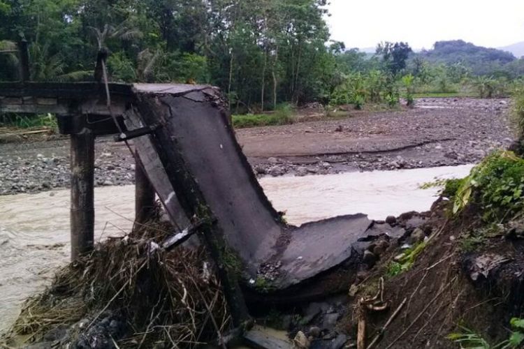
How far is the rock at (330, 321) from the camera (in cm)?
491.4
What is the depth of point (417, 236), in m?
5.070
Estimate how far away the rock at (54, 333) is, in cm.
522.3
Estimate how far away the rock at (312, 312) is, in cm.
517.6
